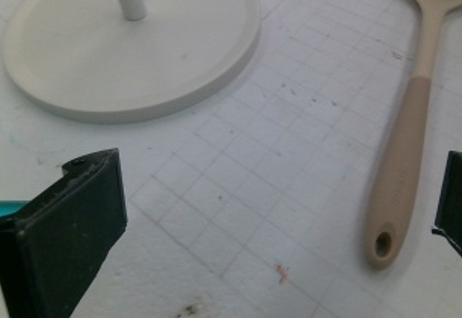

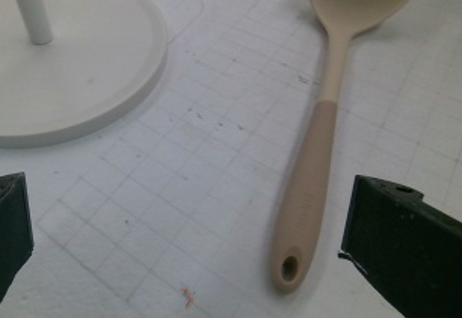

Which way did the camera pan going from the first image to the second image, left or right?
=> right
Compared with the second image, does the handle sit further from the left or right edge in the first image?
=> left
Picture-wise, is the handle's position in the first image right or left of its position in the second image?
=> right
